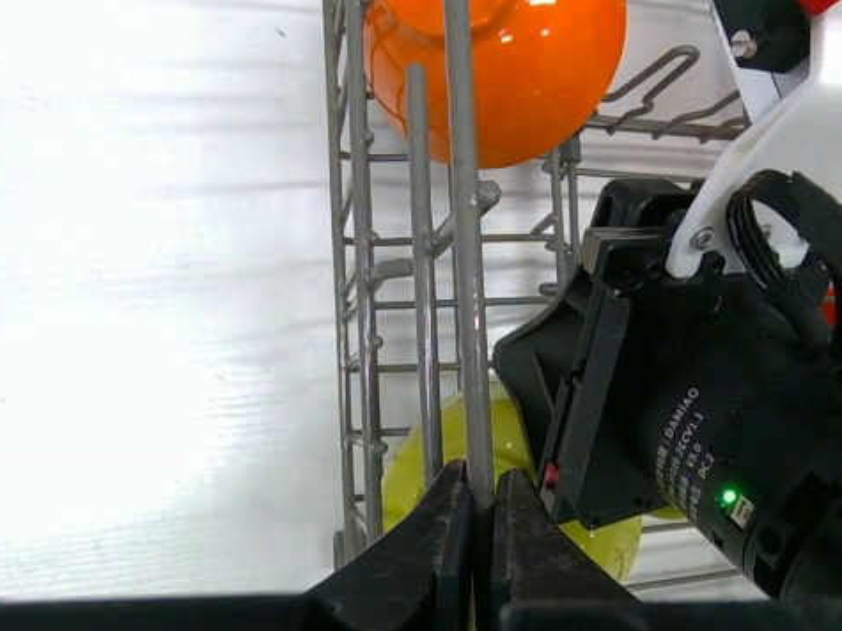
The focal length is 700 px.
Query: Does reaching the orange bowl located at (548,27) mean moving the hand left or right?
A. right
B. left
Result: A.
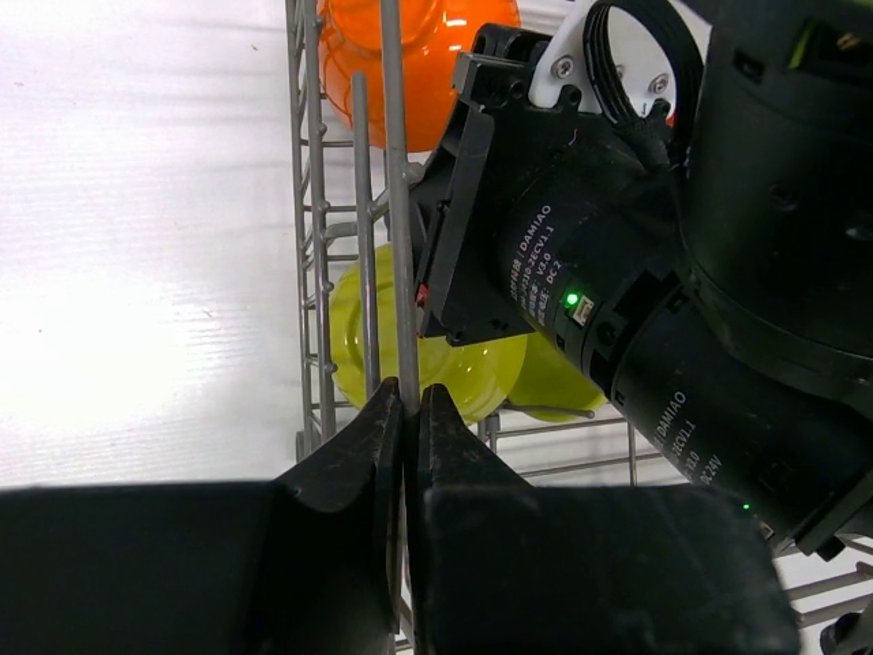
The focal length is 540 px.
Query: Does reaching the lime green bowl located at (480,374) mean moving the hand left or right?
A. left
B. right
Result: B.
